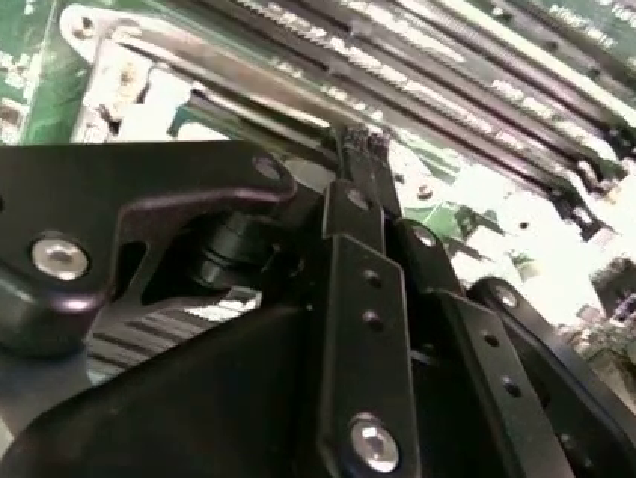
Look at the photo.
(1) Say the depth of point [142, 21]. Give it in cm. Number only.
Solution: 13.4
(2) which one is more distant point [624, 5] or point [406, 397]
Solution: point [624, 5]
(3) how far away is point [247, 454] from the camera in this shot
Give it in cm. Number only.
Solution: 6.6
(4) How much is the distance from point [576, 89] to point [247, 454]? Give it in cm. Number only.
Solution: 12.0
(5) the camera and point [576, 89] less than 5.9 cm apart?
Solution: Nope
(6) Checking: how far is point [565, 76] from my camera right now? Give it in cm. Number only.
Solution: 14.2
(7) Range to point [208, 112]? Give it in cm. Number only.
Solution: 14.4
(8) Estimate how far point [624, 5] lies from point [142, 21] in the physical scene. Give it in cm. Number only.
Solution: 10.7
